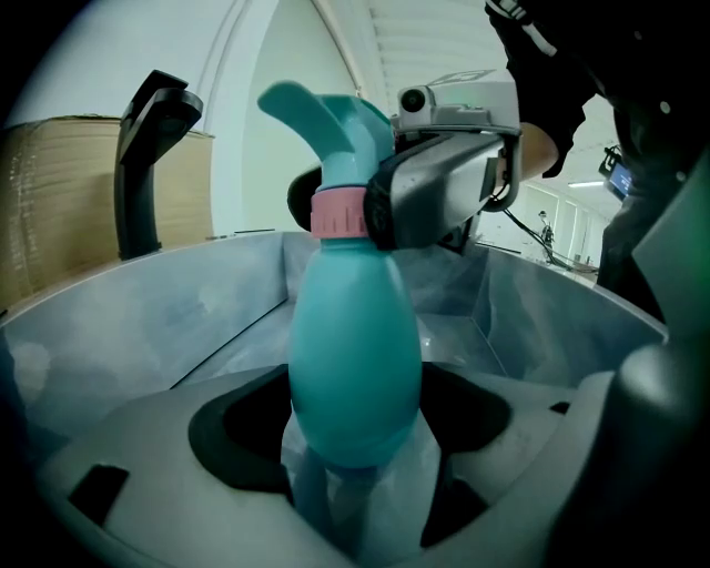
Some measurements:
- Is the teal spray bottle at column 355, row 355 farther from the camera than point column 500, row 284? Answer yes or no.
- No
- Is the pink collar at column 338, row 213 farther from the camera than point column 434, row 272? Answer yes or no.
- No
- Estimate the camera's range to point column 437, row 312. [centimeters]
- 27.1 cm
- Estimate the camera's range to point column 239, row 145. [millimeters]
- 264 mm
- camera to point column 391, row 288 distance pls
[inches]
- 2.4 in
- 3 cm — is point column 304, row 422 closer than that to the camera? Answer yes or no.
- No
